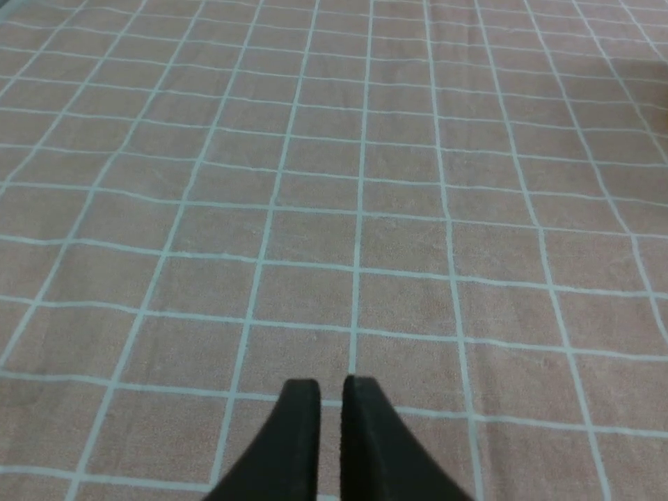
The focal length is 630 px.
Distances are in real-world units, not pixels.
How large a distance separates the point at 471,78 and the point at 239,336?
301mm

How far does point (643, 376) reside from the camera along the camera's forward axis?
0.275 m

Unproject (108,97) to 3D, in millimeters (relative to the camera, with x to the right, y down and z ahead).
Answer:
(-146, -99, 404)

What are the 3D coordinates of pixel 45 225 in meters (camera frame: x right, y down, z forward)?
(-0.142, -0.012, 0.305)

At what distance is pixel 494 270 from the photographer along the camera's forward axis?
0.315 metres

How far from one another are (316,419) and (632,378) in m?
0.217

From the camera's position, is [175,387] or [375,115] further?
[375,115]

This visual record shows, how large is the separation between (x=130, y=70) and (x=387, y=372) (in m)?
0.297

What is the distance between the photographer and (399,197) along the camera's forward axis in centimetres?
35.4

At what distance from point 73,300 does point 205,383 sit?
7.5cm

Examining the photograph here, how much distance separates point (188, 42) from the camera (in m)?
0.478

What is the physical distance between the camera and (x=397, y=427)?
3.76 inches

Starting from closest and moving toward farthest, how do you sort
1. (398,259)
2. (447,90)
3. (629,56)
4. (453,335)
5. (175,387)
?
(175,387) → (453,335) → (398,259) → (447,90) → (629,56)

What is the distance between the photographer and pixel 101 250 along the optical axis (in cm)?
29.7

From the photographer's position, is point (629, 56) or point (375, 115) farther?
point (629, 56)

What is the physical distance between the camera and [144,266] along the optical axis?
0.292 metres

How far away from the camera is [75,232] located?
0.304m

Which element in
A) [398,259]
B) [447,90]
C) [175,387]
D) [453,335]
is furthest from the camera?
[447,90]

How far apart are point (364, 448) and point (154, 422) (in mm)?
163

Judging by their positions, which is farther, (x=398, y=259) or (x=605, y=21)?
(x=605, y=21)

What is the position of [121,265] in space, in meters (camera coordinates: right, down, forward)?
(-0.099, 0.007, 0.290)

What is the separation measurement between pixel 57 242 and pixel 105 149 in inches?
3.28

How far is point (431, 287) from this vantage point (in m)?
0.302
